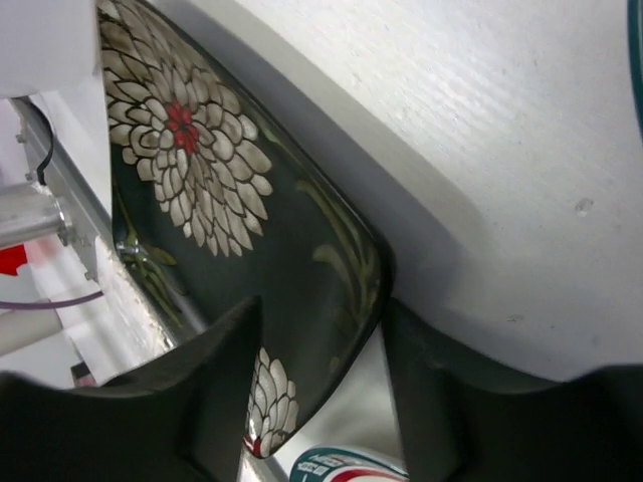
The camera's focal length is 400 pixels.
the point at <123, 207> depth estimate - 24.9 cm
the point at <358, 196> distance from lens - 13.9 cm
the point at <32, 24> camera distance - 21.0 cm
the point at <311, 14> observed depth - 12.7 cm
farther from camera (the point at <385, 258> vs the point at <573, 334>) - the point at <385, 258>
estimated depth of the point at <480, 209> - 10.8 cm
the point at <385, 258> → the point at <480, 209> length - 3.6 cm
